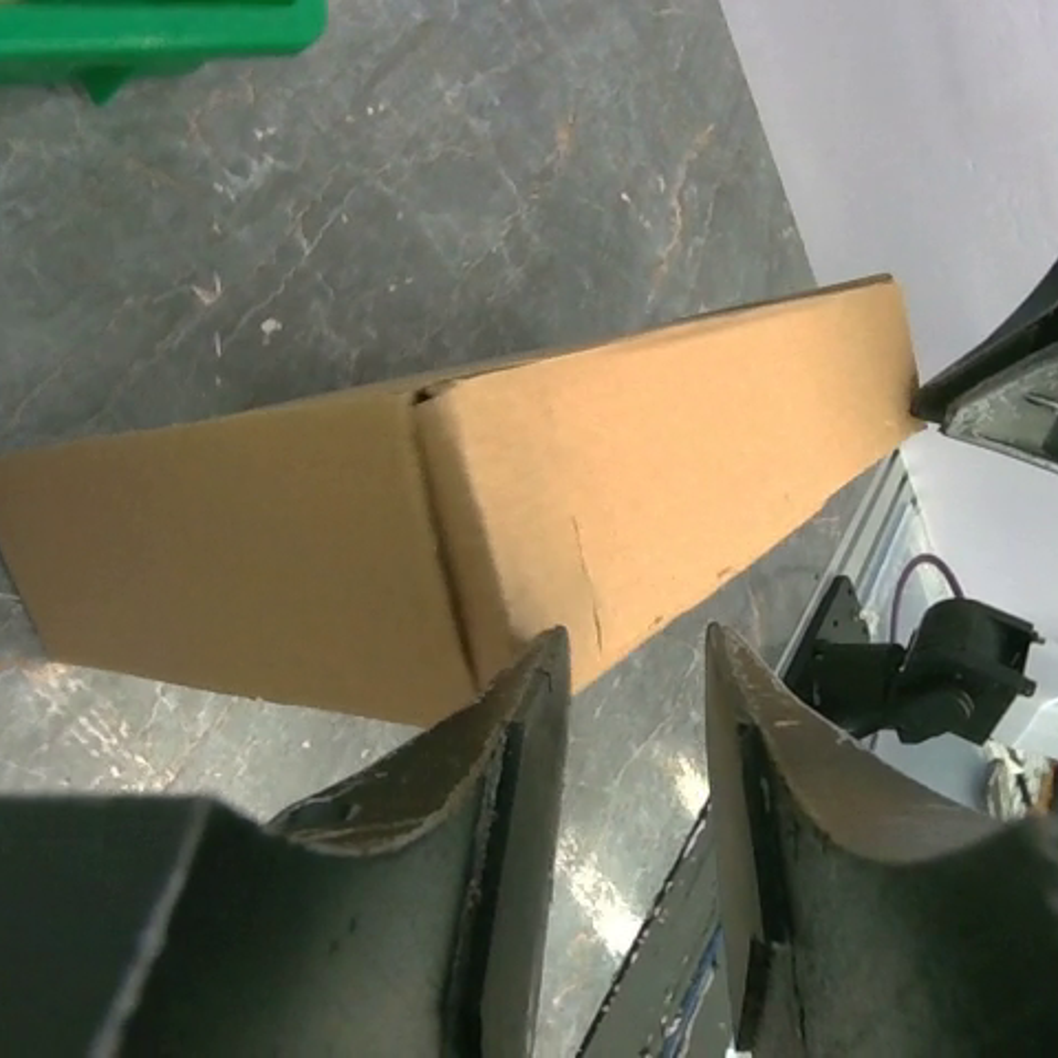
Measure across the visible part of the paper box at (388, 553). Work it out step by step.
True size: about 27.3 cm
Edge pixels: (38, 625), (887, 453)
Size in the image = sqrt((887 - 38)^2 + (625 - 453)^2) = 866 px
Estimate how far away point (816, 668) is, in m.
0.628
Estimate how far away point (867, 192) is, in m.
0.713
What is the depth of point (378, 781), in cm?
8.2
